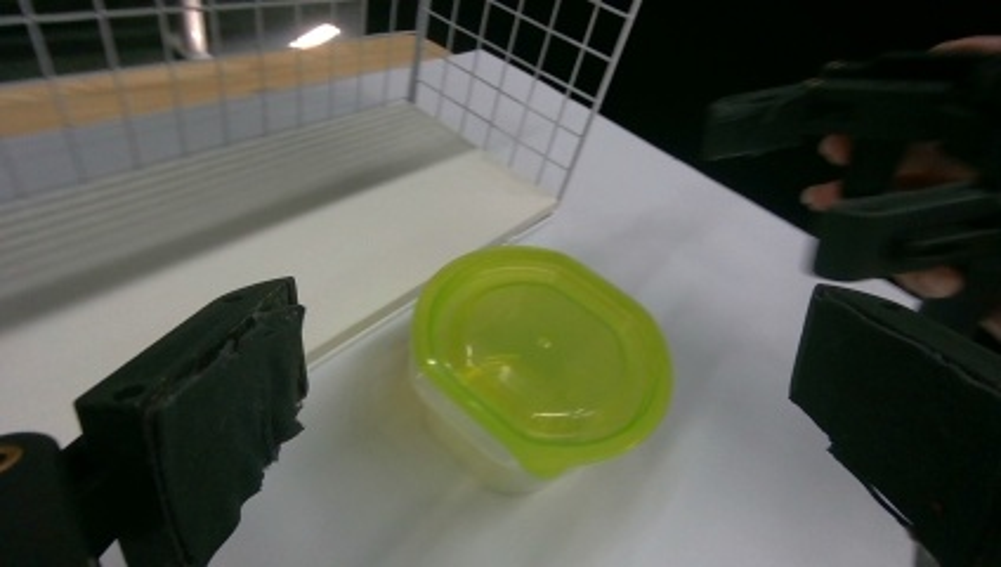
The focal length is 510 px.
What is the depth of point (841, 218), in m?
0.136
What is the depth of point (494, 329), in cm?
20.8
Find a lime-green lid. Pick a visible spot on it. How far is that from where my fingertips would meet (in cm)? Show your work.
Where the fingertips would meet: pixel (544, 317), depth ≈ 11.4 cm
Lime-green lid: pixel (539, 348), depth ≈ 20.9 cm
Ahead = object depth − fingertip depth = 20.9 − 11.4 = 9.5 cm
Right of the fingertips ≈ 0.6 cm
Down from the fingertips ≈ 1.9 cm
Straight-line distance = √(ahead² + right² + down²) = √(9.5² + 0.6² + 1.9²) = 9.7 cm
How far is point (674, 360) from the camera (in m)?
0.303
